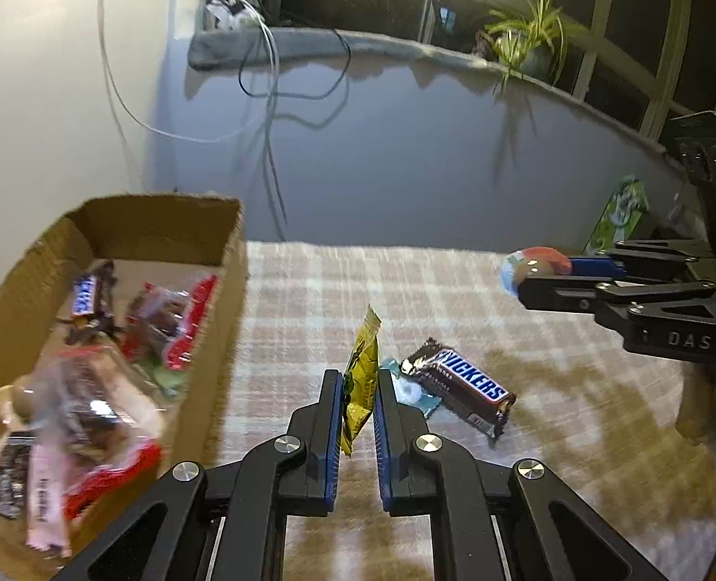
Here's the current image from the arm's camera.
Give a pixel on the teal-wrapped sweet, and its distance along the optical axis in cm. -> x=415, y=394, 19.4 centimeters
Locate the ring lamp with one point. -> No ring lamp in this image.
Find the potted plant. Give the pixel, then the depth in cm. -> x=528, y=36, 47.0 centimeters
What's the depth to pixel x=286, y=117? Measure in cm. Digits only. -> 55.7
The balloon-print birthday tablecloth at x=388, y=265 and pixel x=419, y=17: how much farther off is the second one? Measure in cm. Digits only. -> Not found.
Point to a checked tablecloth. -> x=552, y=345
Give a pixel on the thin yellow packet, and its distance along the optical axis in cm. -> x=360, y=386, 10.7 centimeters
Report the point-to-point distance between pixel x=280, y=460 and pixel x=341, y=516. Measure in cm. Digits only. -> 10.3
